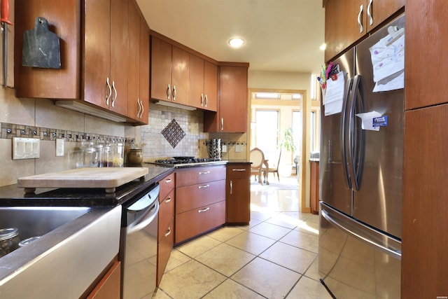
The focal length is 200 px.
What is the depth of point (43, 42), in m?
0.981
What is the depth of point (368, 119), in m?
1.124
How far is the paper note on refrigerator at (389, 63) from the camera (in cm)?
101.6
